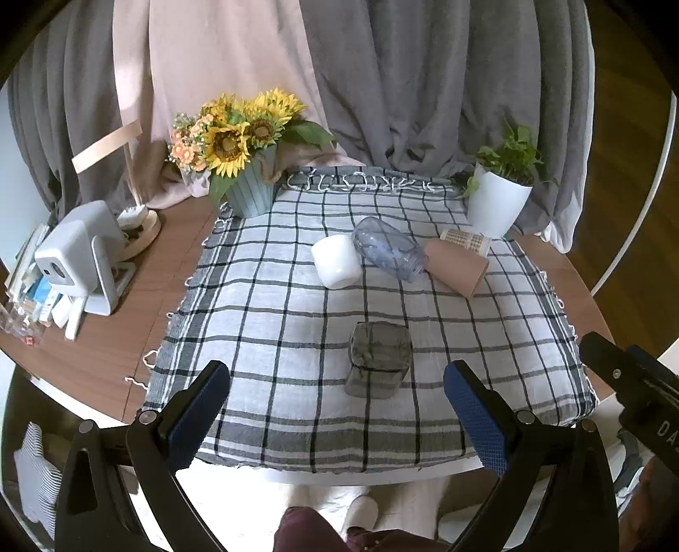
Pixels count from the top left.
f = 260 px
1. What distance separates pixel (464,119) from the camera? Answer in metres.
approx. 0.504 metres
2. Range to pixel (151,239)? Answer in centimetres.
approx. 49.3 centimetres
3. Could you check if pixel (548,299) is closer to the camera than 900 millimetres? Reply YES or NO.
YES
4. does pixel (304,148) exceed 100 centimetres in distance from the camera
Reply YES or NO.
NO
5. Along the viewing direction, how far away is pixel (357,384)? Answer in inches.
approx. 10.8 inches
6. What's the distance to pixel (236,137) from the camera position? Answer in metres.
approx. 0.340 metres
